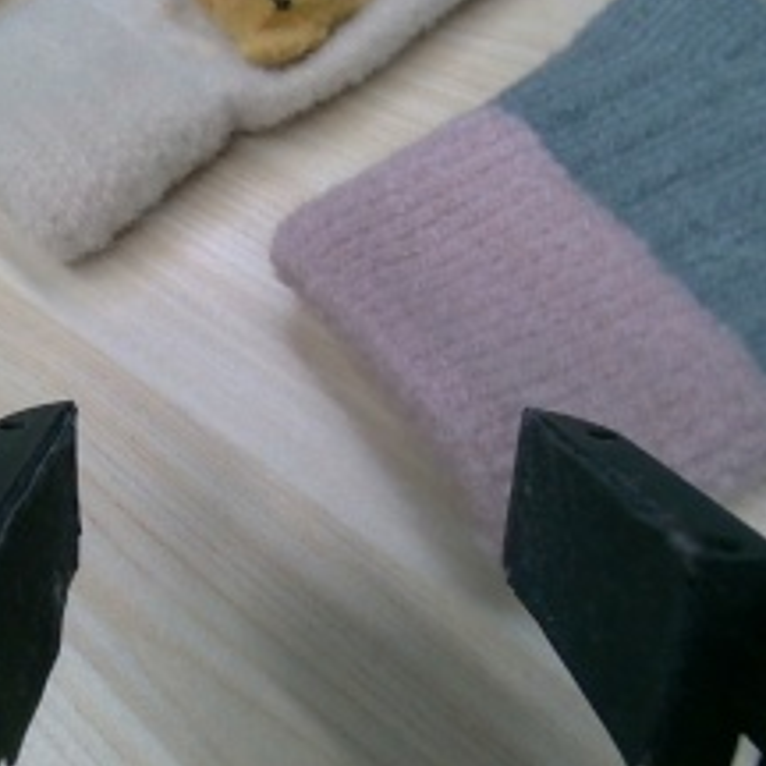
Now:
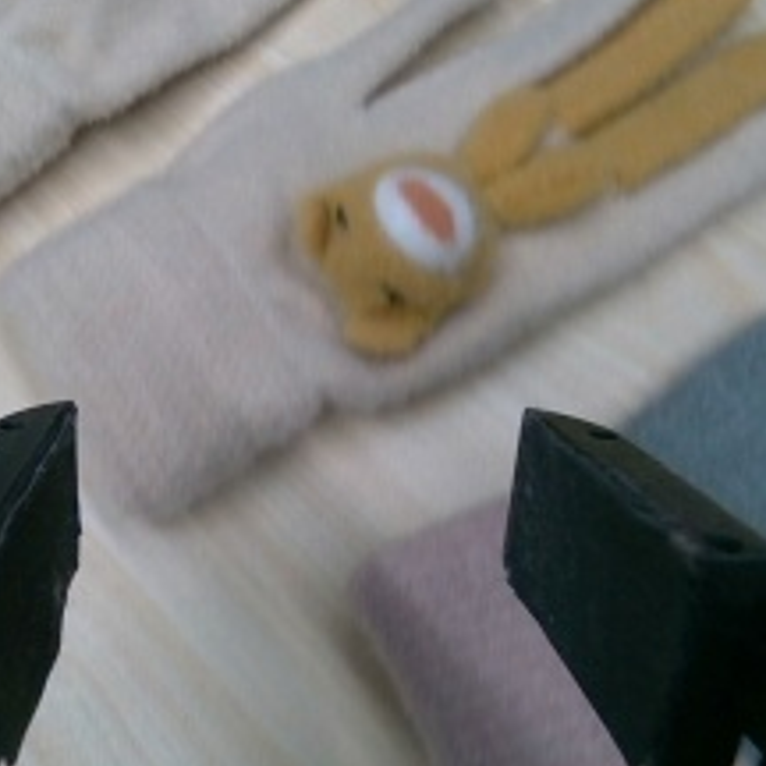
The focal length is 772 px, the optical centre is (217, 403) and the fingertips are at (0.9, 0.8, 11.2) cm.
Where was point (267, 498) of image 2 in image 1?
[189, 229]
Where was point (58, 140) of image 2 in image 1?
out of view
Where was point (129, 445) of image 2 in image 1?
[41, 174]
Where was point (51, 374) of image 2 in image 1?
out of view
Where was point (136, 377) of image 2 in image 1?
[41, 118]
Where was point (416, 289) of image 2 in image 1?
out of view
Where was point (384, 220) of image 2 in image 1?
out of view
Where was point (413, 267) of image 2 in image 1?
out of view
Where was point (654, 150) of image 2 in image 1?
out of view
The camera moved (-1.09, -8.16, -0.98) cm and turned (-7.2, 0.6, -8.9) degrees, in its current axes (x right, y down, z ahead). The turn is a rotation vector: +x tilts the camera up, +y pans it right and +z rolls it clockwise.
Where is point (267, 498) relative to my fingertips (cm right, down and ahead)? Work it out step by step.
Same point in image 1: (189, 229)
Lens distortion: small
With the camera's turn undone = (189, 229) rotated by (7.2, -0.6, 8.9) degrees = (216, 121)
Shift in y = 121 − 498 = -377 px
Pixels from centre = 121 − 403 = -282 px
Depth = (focal length × move down − pixels from centre × move ahead) ÷ shift = (772 × (-8.16) − (-282) × (-0.98)) ÷ (-377) = (-6299.52 − 276.36) ÷ (-377) = -6575.88 ÷ (-377) = 17.4 cm
Right of the camera = (x − centre x) × depth ÷ focal length = (267 − 217) × 17.4 ÷ 772 = 1.1 cm
Down from the camera = (y − centre y) × depth ÷ focal length = (498 − 403) × 17.4 ÷ 772 = 2.1 cm
From the fingertips = (right, down, depth) − fingertips = (1.1, 2.1, 17.4) − (0.9, 0.8, 11.2) = (0.2, 1.3, 6.2) cm
Is that point where the fingertips would close? no
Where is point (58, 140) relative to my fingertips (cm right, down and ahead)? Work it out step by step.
Same point in image 1: out of view, so can't triangulate
Depth ≈ 20.5 cm
Right of the camera = (x − centre x) × depth ÷ focal length = (58 − 217) × 20.5 ÷ 772 = -4.2 cm
Down from the camera = (y − centre y) × depth ÷ focal length = (140 − 403) × 20.5 ÷ 772 = -7.0 cm
From the fingertips = (right, down, depth) − fingertips = (-4.2, -7.0, 20.5) − (0.9, 0.8, 11.2) = (-5.1, -7.8, 9.3) cm
Is that point where the fingertips would close? no
